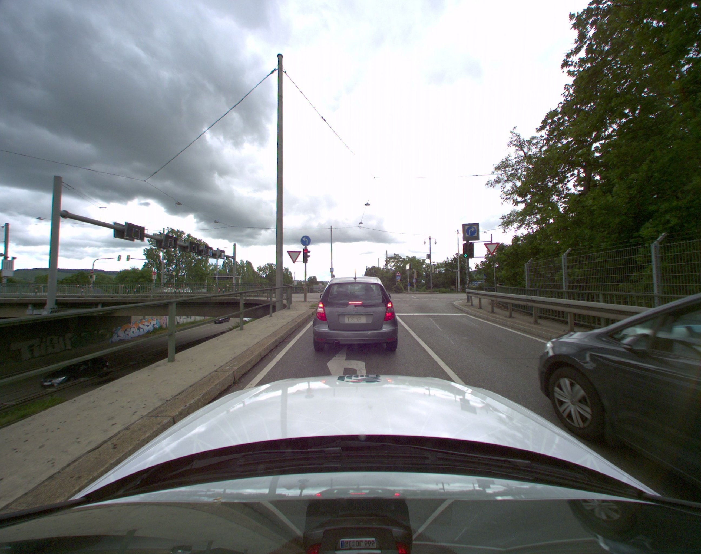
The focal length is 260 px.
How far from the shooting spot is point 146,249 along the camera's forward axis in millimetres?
71212

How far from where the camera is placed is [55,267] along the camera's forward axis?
16587 mm

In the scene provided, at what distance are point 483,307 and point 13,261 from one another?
63.4 meters

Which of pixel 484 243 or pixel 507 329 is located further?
pixel 484 243

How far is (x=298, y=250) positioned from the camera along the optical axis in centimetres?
1552

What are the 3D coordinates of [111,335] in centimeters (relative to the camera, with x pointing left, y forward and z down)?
(3384, 3639, 828)

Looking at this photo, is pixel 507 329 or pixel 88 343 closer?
pixel 507 329

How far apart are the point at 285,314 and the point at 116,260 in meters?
51.8

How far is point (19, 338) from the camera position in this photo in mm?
26280

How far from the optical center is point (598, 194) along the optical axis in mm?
10050

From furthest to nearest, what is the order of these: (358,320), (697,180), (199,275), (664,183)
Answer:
(199,275), (664,183), (697,180), (358,320)

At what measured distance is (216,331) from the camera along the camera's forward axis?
148 ft

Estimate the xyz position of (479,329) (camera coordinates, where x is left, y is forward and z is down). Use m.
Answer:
(-3.64, 7.69, 1.56)

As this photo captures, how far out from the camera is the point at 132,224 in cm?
2198

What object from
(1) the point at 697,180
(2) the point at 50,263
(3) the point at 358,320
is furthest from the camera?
(2) the point at 50,263

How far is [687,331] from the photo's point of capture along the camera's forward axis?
1.76 m

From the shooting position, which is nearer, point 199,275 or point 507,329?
point 507,329

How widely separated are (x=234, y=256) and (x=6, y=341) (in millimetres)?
23661

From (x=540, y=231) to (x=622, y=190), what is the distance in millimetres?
6067

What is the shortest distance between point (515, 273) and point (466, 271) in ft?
120

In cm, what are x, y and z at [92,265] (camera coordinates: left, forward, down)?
(4448, 4431, -169)

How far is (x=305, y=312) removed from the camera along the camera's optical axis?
33.9 ft

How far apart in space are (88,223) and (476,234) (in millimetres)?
26555
